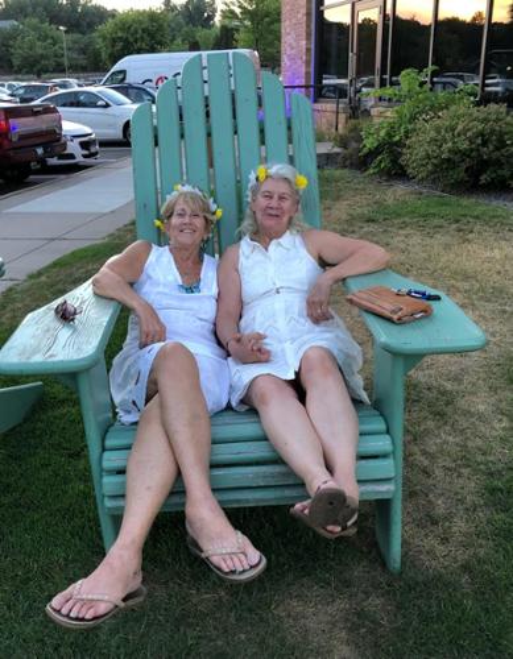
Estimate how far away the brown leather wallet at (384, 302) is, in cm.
214.8
